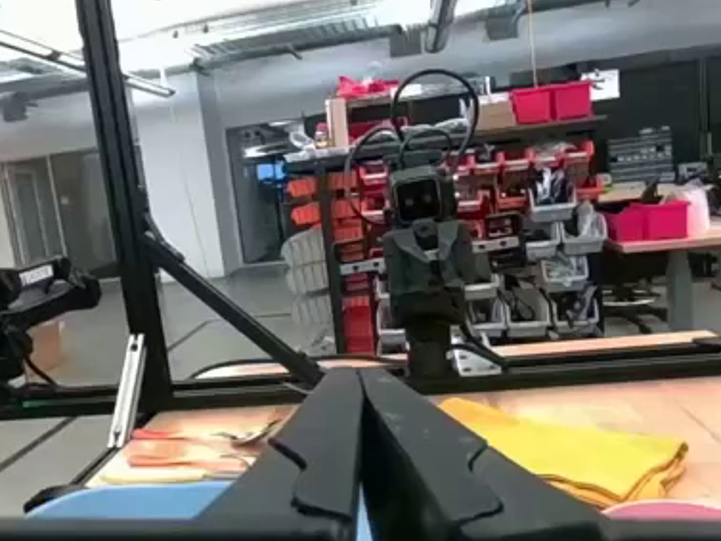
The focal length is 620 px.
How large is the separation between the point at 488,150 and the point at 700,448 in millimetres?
1822

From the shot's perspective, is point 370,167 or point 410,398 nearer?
point 410,398

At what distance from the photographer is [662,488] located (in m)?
0.500

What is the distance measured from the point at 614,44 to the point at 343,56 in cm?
205.4

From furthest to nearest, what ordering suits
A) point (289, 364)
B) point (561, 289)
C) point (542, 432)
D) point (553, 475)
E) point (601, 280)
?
point (601, 280) → point (561, 289) → point (289, 364) → point (542, 432) → point (553, 475)

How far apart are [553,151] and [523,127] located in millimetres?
136

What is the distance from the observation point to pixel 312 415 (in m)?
0.082

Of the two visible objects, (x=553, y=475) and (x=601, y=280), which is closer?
(x=553, y=475)

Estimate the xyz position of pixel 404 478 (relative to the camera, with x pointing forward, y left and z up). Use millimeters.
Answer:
(72, -5, -24)

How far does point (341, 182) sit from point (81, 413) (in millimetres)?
1923

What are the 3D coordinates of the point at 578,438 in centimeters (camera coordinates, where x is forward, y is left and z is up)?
(57.9, -19.5, -15.3)

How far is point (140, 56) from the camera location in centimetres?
499.6

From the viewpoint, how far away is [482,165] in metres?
2.268

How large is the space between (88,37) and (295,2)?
14.618 ft

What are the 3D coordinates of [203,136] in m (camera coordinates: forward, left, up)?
(5.176, 1.345, 1.137)

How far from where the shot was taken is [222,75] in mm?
5170

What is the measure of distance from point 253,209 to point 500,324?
11.001ft

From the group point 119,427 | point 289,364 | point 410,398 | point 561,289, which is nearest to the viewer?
point 410,398

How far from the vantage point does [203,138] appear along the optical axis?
5177mm

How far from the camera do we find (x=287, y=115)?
5.220 meters

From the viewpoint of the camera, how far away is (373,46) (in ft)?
17.103

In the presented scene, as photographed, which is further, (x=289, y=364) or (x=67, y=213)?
(x=67, y=213)

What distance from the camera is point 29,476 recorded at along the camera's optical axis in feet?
8.330
